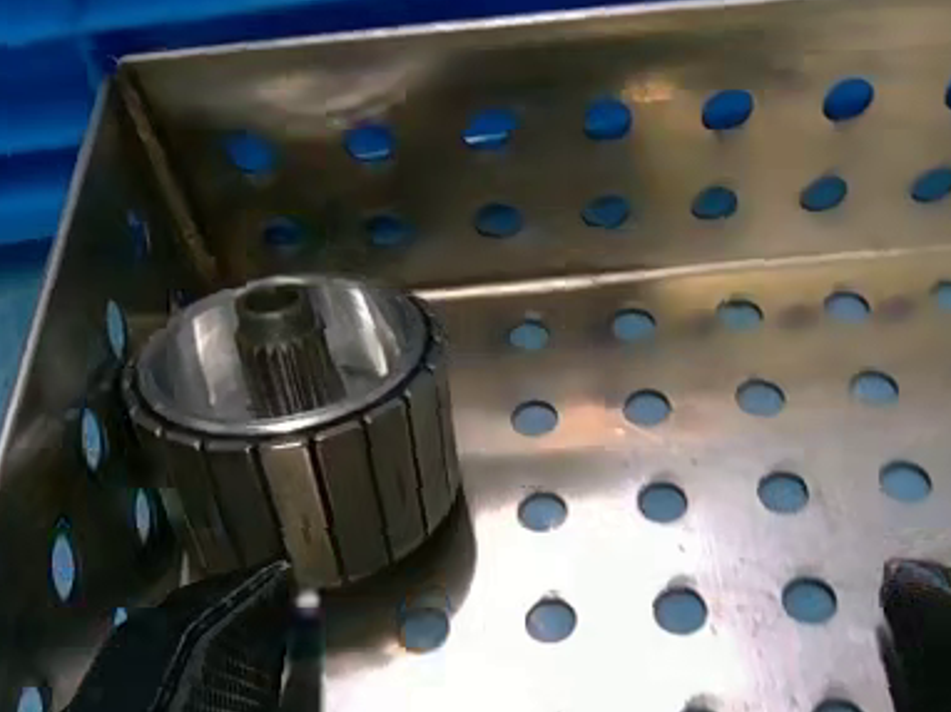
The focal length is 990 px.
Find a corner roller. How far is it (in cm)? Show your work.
Pixel: (297, 426)
Edges: (261, 280), (338, 587)
Size in the image = √((338 - 261)² + (587 - 280)²) = 317 px
Physical size ≈ 3.3 cm
Depth = focal length × physical size / size in the image = 990 × 3.3 / 317 = 10.3 cm
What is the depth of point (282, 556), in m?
0.102
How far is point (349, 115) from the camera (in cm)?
12.3
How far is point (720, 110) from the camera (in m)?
0.123
